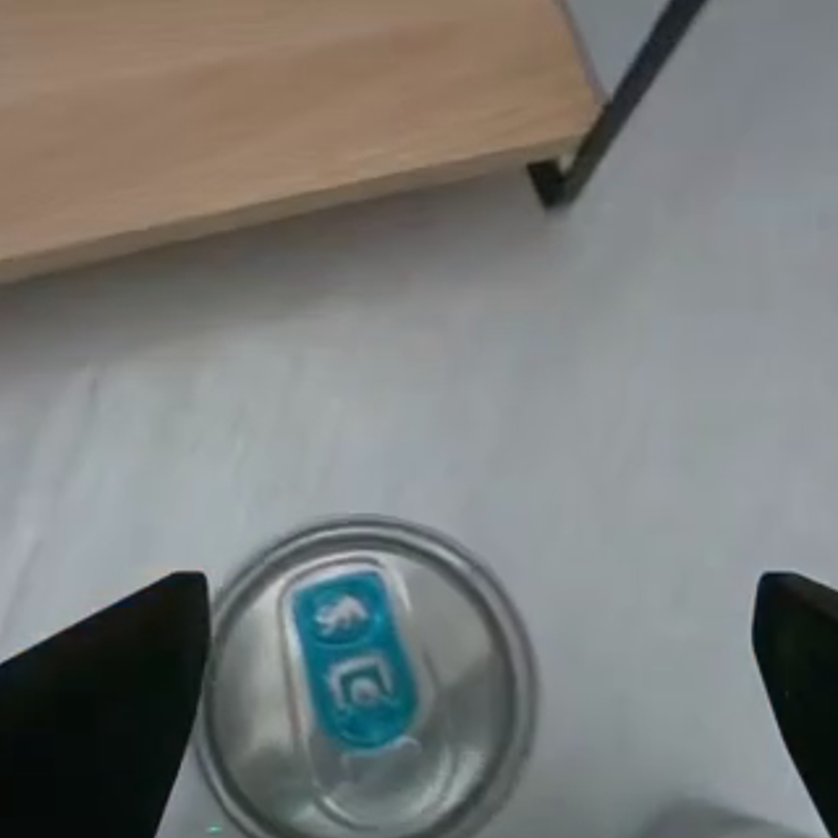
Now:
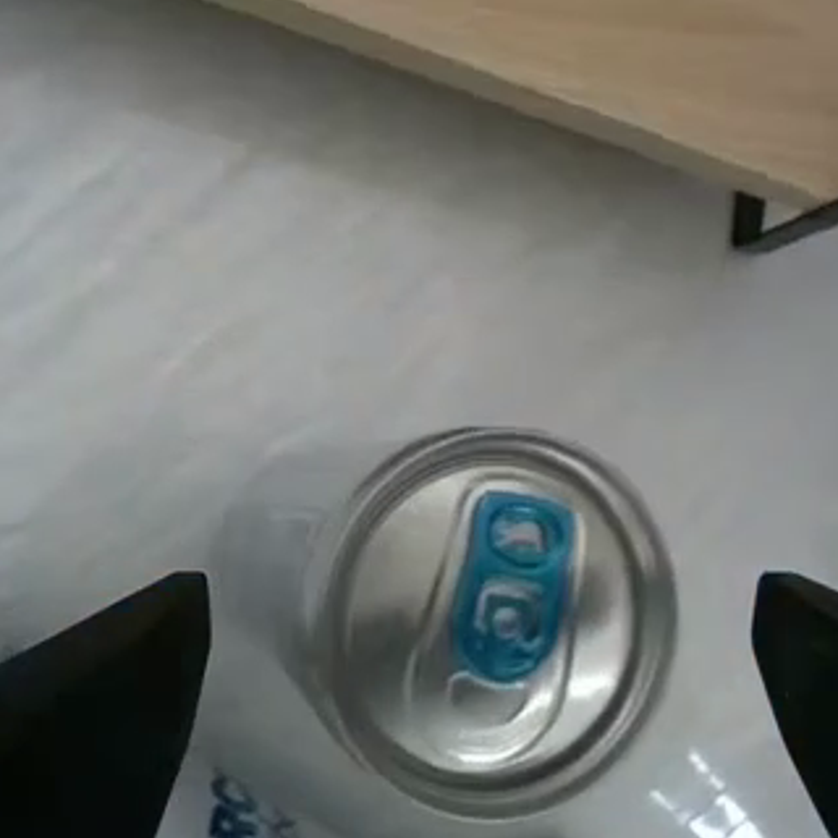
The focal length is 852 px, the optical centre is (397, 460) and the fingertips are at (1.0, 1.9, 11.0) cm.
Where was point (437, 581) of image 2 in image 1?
[290, 696]
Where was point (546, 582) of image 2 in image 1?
[382, 639]
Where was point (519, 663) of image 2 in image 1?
[393, 721]
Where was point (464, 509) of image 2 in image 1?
[284, 620]
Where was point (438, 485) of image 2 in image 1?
[253, 612]
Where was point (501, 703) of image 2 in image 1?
[397, 758]
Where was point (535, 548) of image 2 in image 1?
[359, 616]
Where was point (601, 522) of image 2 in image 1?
[409, 561]
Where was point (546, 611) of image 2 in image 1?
[393, 662]
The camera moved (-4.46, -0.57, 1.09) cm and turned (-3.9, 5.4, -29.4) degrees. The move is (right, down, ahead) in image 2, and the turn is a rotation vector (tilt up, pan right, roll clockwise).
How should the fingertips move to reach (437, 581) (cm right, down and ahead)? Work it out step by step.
Match in image 1: (290, 696)
Lens distortion: small
Corrected for the turn = (290, 696) rotated by (3.9, -5.4, 29.4) degrees = (123, 538)
Parallax in x = 123 - 437 = -314 px
Pixels from centre = 123 - 397 = -274 px
Depth = (focal length × move right - pixels from centre × move ahead) / parallax = (852 × (-4.46) - (-274) × 1.09) / (-314) = (-3799.92 - (-298.66)) / (-314) = -3501.26 / (-314) = 11.2 cm
Right of the camera = (x - centre x) × depth / focal length = (437 - 397) × 11.2 / 852 = 0.5 cm
Down from the camera = (y - centre y) × depth / focal length = (581 - 460) × 11.2 / 852 = 1.6 cm
Offset = (right, down, depth) - fingertips = (0.5, 1.6, 11.2) - (1.0, 1.9, 11.0) = (-0.5, -0.3, 0.2) cm
Is that point where the fingertips would close? yes
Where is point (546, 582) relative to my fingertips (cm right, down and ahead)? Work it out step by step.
Match in image 1: (382, 639)
Lens distortion: small
Corrected for the turn = (382, 639) rotated by (3.9, -5.4, 29.4) degrees = (234, 533)
Parallax in x = 234 - 546 = -312 px
Pixels from centre = 234 - 397 = -163 px
Depth = (focal length × move right - pixels from centre × move ahead) / parallax = (852 × (-4.46) - (-163) × 1.09) / (-312) = (-3799.92 - (-177.67)) / (-312) = -3622.25 / (-312) = 11.6 cm
Right of the camera = (x - centre x) × depth / focal length = (546 - 397) × 11.6 / 852 = 2.0 cm
Down from the camera = (y - centre y) × depth / focal length = (582 - 460) × 11.6 / 852 = 1.7 cm
Offset = (right, down, depth) - fingertips = (2.0, 1.7, 11.6) - (1.0, 1.9, 11.0) = (1.0, -0.2, 0.6) cm
Is that point where the fingertips would close? maybe
